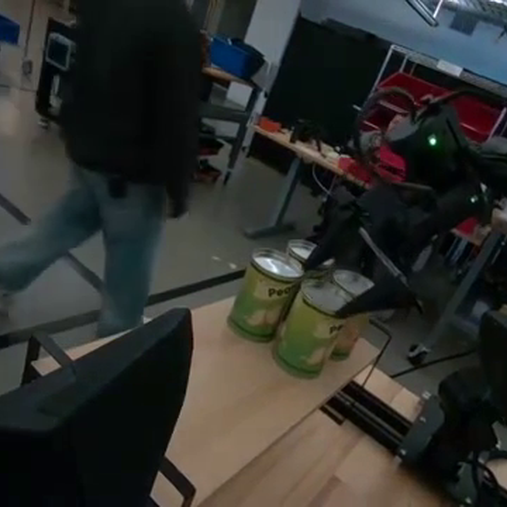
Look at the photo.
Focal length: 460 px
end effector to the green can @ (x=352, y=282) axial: 41 centimetres
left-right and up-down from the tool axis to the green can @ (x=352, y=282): Right by 5 centimetres / down by 16 centimetres
